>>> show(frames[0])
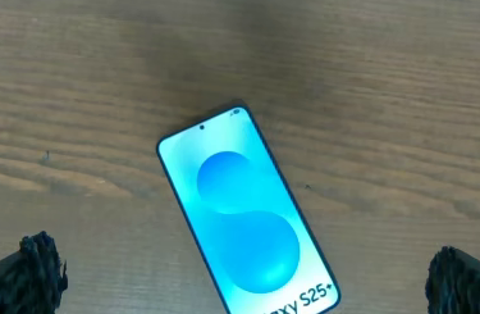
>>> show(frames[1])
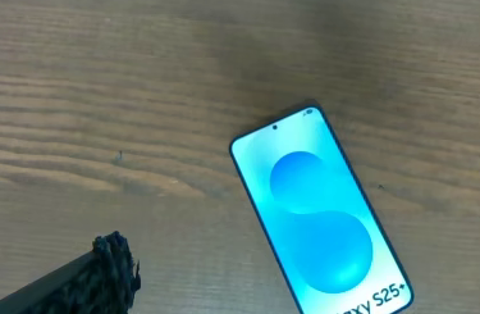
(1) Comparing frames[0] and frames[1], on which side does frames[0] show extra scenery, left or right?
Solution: right
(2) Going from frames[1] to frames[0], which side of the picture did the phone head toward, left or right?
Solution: left
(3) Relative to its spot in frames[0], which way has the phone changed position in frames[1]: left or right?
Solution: right
